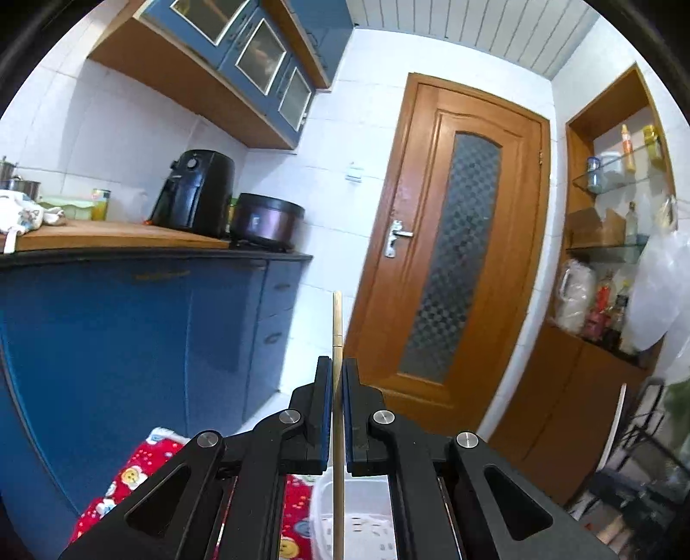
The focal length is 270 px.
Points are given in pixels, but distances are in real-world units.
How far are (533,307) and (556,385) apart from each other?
487 mm

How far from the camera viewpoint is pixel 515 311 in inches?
44.25

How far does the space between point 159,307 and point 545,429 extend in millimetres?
1285

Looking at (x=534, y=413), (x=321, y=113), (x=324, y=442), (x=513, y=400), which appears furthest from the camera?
(x=321, y=113)

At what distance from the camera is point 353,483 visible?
23.9cm

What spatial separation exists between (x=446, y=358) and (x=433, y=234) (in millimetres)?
611

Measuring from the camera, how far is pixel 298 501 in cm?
24.9

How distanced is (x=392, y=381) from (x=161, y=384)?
1.077 meters

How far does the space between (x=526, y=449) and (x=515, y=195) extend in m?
1.180

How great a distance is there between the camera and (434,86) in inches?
41.54

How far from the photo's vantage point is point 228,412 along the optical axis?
2.909ft

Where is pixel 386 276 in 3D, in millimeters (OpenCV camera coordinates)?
(221, -89, 1246)

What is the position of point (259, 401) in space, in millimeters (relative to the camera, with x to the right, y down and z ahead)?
(-391, 516, 1185)

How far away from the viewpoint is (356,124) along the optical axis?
46.51 inches

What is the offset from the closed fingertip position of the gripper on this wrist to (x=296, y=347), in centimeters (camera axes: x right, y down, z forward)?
(-22.9, 24.4, 125.2)

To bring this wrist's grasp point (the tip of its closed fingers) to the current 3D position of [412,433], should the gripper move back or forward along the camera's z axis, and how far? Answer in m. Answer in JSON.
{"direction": "back", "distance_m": 0.060}

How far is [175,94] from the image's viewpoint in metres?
0.641

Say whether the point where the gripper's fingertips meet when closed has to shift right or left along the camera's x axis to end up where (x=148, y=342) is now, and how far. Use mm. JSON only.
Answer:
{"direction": "left", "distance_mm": 404}

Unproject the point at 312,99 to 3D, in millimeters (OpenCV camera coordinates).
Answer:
(-149, -1088, 1182)

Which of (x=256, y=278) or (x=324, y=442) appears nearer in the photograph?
(x=324, y=442)

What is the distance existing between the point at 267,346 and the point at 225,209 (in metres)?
0.613

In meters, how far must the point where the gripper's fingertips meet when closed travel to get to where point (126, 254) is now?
0.433

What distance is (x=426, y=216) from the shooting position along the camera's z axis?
1.176 metres

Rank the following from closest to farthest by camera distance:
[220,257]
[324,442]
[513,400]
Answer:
[324,442] < [220,257] < [513,400]

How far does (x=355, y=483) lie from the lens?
0.239 metres

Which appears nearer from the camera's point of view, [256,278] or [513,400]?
[256,278]
